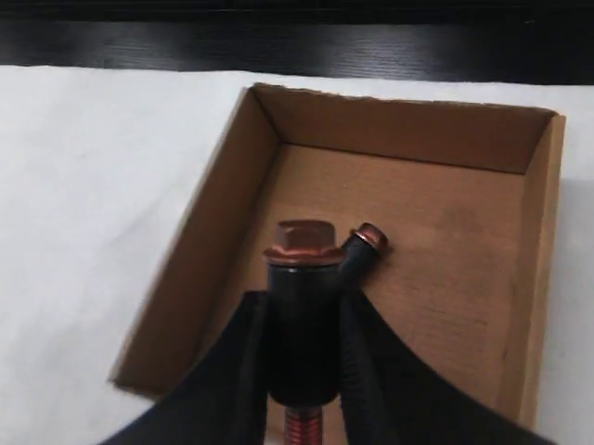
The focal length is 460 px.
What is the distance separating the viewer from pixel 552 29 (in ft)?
0.962

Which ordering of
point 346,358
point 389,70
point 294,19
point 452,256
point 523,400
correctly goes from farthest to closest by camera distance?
1. point 294,19
2. point 389,70
3. point 452,256
4. point 523,400
5. point 346,358

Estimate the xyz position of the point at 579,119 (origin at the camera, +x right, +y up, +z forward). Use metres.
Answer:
(0.152, 0.048, 0.251)

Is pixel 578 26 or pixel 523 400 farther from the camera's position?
pixel 578 26

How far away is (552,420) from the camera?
0.615ft

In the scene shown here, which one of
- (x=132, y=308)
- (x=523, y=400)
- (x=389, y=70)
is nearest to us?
(x=523, y=400)

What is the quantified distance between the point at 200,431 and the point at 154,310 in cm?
14.7

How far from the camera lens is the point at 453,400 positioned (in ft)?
0.230

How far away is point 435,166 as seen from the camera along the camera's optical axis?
0.837 ft

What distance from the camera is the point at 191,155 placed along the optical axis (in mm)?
310

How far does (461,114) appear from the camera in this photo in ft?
0.693

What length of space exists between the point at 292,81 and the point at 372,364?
27.3 centimetres

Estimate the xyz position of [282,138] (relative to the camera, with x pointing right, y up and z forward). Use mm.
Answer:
(-11, 42, 279)

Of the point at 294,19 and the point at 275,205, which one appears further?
the point at 294,19

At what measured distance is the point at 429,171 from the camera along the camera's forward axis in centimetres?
25.5

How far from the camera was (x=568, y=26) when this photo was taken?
0.953 ft

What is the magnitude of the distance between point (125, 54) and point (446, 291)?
1.078 feet

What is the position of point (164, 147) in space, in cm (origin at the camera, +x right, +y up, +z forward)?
(-9.5, 4.1, 32.0)

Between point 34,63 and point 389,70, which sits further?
point 34,63

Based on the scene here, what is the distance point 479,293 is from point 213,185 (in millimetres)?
138

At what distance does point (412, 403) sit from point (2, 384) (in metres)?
0.269

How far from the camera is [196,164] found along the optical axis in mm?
305

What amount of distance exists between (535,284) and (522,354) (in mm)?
25
